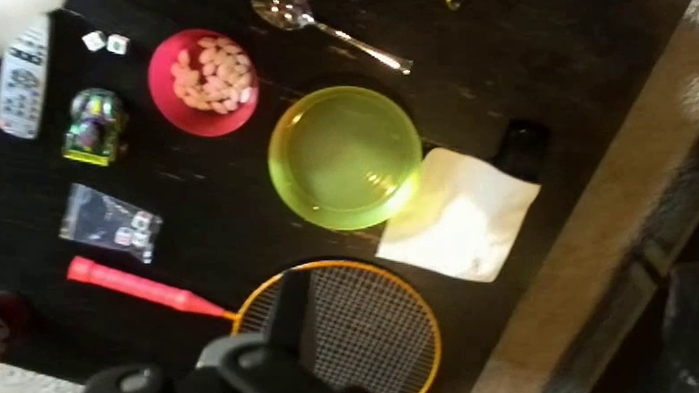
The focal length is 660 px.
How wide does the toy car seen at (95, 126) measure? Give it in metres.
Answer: 0.06 m
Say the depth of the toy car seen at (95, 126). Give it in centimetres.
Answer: 77 cm
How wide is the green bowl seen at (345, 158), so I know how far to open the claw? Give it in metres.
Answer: 0.19 m
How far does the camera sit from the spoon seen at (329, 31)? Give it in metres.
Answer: 0.76 m
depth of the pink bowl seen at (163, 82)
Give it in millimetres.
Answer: 755 mm
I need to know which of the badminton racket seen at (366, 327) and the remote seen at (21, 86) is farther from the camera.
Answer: the badminton racket
